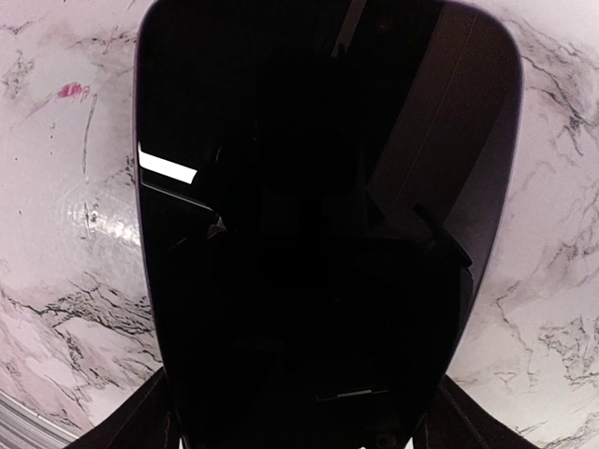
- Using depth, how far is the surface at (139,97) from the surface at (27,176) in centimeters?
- 4.8 centimetres
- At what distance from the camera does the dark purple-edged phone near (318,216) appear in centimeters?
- 7.6 centimetres
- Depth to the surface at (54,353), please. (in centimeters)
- 9.3 centimetres
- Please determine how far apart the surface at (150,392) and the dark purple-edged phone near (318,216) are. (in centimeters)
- 6.9 centimetres
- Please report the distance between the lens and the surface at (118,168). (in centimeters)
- 7.9 centimetres
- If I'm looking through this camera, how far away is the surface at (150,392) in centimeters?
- 7.8 centimetres
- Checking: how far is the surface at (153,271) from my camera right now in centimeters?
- 8.4 centimetres
